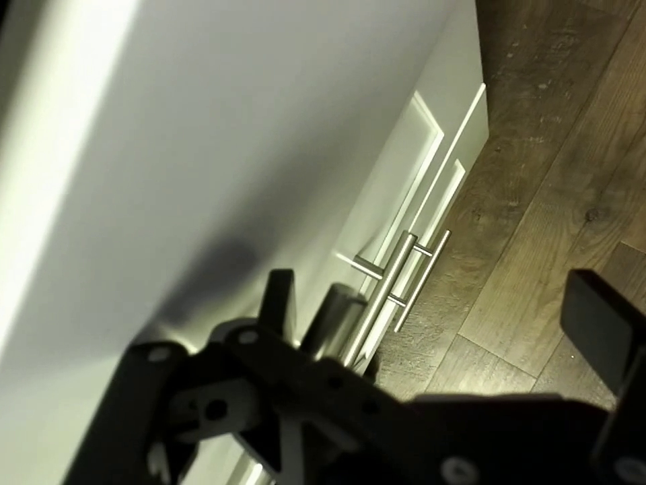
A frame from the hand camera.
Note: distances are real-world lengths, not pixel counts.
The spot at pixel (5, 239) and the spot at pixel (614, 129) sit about 93.0 cm from each other.
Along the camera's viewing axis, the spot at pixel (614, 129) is 81.2 cm out.
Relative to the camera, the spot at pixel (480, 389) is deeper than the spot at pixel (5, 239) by 81.7 cm.
